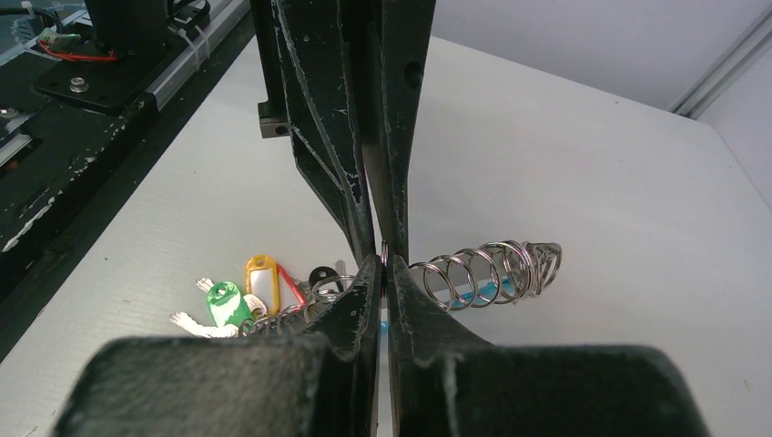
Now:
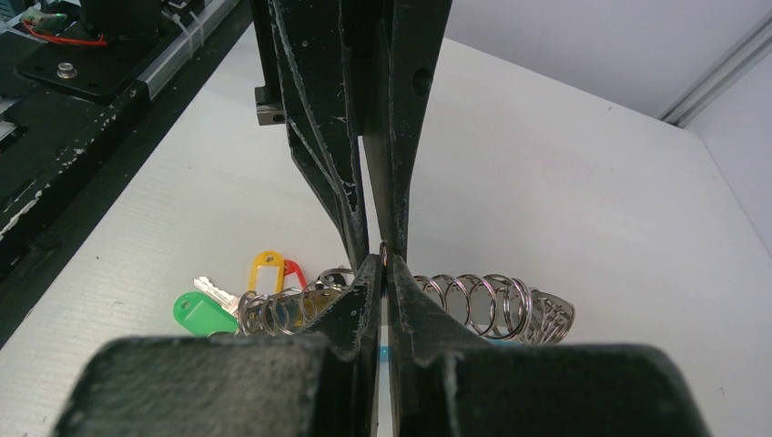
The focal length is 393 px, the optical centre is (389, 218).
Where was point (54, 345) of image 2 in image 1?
[64, 342]
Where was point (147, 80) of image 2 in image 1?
[155, 92]
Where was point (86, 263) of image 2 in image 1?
[95, 264]
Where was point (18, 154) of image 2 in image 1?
[33, 164]
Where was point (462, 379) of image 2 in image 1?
on the gripper
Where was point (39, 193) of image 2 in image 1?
[52, 199]
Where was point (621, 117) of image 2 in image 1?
[629, 111]
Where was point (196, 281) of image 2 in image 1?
[198, 283]
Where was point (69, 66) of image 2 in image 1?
[81, 81]
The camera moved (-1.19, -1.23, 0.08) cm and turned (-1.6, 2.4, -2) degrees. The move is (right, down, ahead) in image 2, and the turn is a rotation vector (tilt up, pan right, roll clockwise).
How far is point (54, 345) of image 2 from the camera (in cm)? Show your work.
Same point in image 1: (64, 342)
Lens distortion: small
With the camera's turn undone = (64, 342) rotated by (1.6, -2.4, 2) degrees = (34, 322)
Parallax in y = 322 - 345 = -23 px
Pixels from centre = 322 - 218 = 104 px
Depth = (focal length * move down - pixels from centre * move ahead) / parallax = (393 * (-1.23) - 104 * 0.08) / (-23) = (-483.39 - 8.32) / (-23) = -491.71 / (-23) = 21.4 cm
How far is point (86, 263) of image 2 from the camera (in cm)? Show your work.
Same point in image 1: (95, 264)
Lens distortion: small
With the camera's turn undone = (95, 264) rotated by (1.6, -2.4, 2) degrees = (68, 243)
Parallax in y = 243 - 263 = -20 px
Pixels from centre = 243 - 218 = 25 px
Depth = (focal length * move down - pixels from centre * move ahead) / parallax = (393 * (-1.23) - 25 * 0.08) / (-20) = (-483.39 - 2) / (-20) = -485.39 / (-20) = 24.3 cm
